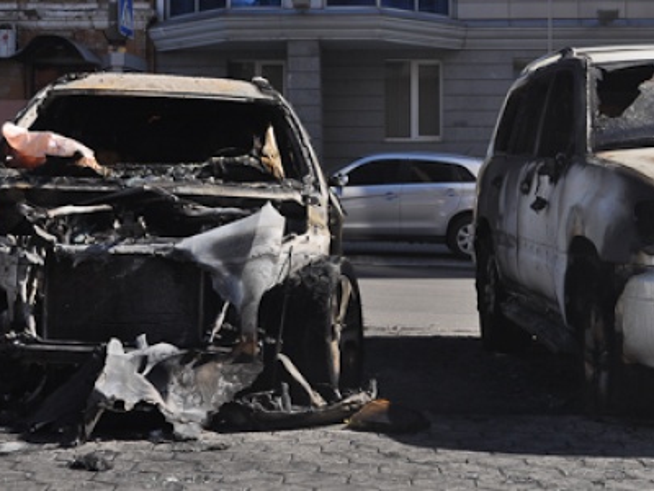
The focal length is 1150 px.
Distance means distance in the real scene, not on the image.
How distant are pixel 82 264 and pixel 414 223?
13.0 m

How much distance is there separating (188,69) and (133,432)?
20.6 metres

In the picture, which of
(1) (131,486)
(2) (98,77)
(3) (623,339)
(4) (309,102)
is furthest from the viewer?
(4) (309,102)

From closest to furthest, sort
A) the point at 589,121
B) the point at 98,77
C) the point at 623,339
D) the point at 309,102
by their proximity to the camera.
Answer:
the point at 623,339 → the point at 589,121 → the point at 98,77 → the point at 309,102

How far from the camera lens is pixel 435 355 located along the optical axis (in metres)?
7.93

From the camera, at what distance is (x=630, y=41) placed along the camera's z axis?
24.5m

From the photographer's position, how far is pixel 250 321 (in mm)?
5172

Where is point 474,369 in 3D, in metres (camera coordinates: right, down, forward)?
(0.96, 0.80, 7.44)

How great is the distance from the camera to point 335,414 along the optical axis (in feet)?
17.3

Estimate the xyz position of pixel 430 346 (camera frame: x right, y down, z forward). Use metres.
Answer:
(0.76, 0.74, 8.38)

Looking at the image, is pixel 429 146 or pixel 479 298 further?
pixel 429 146

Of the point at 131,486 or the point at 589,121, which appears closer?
the point at 131,486

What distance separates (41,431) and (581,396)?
289cm

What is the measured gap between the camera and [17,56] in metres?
24.3

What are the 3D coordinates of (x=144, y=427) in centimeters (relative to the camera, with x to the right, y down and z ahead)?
(-82, 82, 517)

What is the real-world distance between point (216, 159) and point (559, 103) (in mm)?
2054

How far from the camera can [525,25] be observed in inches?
969

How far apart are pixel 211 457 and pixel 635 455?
1.76 m

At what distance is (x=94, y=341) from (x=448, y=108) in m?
20.1

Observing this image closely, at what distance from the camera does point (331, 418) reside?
17.2 ft

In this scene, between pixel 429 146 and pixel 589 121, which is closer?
pixel 589 121

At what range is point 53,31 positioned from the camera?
2503cm

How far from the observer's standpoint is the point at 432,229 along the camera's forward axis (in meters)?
17.9
